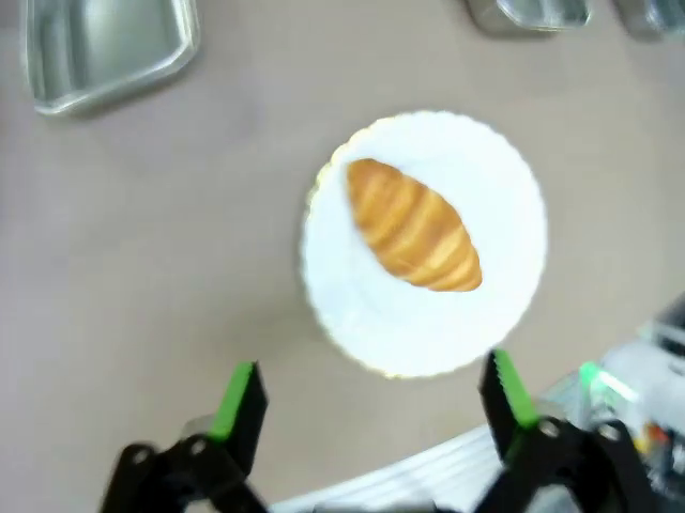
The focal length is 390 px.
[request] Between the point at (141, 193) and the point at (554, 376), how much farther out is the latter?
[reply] approx. 4.8 inches
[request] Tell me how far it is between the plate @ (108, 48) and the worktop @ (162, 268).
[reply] approx. 7.3 inches
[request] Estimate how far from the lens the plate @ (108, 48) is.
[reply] approx. 9.3 inches
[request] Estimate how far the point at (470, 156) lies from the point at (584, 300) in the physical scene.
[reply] approx. 8.8 inches
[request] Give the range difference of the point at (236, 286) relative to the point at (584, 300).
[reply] approx. -3.4 inches
